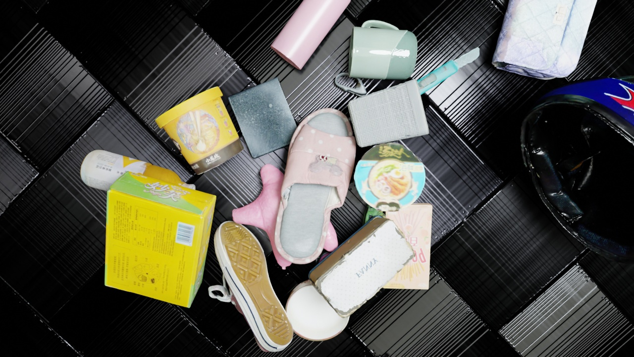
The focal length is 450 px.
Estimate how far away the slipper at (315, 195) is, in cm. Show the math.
Edge pixels: (330, 108), (301, 264)
Actual size across the line of sight ≈ 26.2 cm
Size in the image = √((330 − 301)² + (264 − 108)²) = 159 px
Depth = focal length × actual size ÷ size in the image = 450 × 26.2 ÷ 159 = 74.2 cm
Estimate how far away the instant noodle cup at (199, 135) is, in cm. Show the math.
Edge pixels: (184, 100), (220, 164)
Actual size across the line of sight ≈ 12.5 cm
Size in the image = √((220 − 184)² + (164 − 100)²) = 73 px
Depth = focal length × actual size ÷ size in the image = 450 × 12.5 ÷ 73 = 77.1 cm
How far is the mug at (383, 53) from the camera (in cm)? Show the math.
Edge pixels: (349, 50), (417, 50)
Actual size across the line of sight ≈ 11.5 cm
Size in the image = 417 − 349 = 68 px
Depth = focal length × actual size ÷ size in the image = 450 × 11.5 ÷ 68 = 76.1 cm
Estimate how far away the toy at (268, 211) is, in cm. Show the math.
Edge pixels: (260, 170), (336, 246)
Actual size across the line of sight ≈ 19.1 cm
Size in the image = √((336 − 260)² + (246 − 170)²) = 107 px
Depth = focal length × actual size ÷ size in the image = 450 × 19.1 ÷ 107 = 80.3 cm
